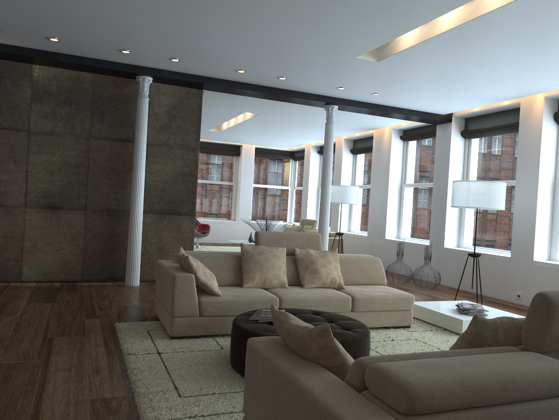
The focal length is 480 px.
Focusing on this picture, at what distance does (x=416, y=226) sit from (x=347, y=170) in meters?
2.90

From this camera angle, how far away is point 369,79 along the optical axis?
6513 mm

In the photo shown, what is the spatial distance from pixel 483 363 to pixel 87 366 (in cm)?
277

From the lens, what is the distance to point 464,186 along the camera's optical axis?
652 centimetres

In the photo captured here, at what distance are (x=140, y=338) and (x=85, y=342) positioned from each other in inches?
17.3

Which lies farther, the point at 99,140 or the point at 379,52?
the point at 99,140

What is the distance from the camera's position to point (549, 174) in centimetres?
696

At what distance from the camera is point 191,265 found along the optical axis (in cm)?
425

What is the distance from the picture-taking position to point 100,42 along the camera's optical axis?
5645 mm

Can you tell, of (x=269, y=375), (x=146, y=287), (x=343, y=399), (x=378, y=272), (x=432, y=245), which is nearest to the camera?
(x=343, y=399)

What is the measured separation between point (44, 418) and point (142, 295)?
11.4ft

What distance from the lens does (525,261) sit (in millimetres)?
7007

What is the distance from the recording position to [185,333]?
13.8ft

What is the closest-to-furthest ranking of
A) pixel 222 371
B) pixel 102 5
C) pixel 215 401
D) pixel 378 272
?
1. pixel 215 401
2. pixel 222 371
3. pixel 102 5
4. pixel 378 272

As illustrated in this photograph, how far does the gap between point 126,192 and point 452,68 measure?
4.63m

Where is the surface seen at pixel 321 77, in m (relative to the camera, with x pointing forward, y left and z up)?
(6.58, -0.57, 1.79)

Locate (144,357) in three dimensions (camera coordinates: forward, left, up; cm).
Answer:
(367, 102, -111)

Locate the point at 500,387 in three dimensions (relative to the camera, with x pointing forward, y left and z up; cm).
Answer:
(165, -75, -60)

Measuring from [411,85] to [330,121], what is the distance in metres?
1.55

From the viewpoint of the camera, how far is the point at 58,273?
6.62 meters

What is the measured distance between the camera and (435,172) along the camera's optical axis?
889 centimetres

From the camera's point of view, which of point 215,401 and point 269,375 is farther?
point 215,401

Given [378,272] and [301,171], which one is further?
[301,171]
